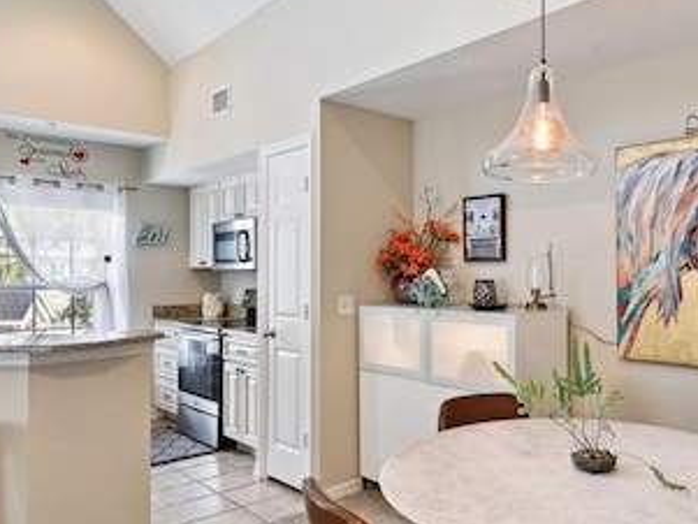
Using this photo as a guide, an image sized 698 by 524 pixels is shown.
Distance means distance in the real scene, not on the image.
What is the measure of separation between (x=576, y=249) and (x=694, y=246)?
0.70 m

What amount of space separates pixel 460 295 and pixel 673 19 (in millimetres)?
2032

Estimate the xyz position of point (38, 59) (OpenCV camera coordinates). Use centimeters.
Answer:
(-227, -153, 529)

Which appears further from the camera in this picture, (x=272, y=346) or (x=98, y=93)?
(x=98, y=93)

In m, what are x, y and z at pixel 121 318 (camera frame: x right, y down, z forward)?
(-1.99, 0.53, 6.14)

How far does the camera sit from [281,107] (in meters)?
4.32

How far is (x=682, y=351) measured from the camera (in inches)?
105

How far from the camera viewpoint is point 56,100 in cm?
536

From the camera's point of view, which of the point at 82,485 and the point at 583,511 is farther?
the point at 82,485

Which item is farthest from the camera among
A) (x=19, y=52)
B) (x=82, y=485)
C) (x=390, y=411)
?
(x=19, y=52)

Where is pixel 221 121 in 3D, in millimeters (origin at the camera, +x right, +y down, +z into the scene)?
(-916, -1068, 5084)

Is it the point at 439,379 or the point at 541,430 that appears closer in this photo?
the point at 541,430

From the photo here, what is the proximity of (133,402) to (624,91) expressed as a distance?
112 inches

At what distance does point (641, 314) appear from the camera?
2.84 meters

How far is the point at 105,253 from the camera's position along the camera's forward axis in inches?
245

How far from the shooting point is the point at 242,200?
5.70 meters

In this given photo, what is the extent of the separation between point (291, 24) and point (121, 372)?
2.43m

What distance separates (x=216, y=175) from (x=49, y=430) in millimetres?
3274

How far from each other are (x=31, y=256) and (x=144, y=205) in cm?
107

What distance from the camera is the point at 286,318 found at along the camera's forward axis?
4259 mm

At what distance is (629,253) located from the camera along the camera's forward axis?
2.89m

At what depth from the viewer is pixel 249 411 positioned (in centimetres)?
472

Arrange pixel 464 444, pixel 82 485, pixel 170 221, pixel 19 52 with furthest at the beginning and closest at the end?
pixel 170 221 > pixel 19 52 > pixel 82 485 > pixel 464 444
